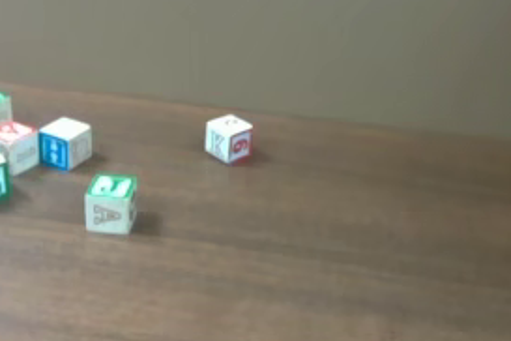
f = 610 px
How wide do my fingers need to spread to hold the green-sided wooden cube located at <109, 201> (centimetres)? Leave out the unit.
=> 3.5
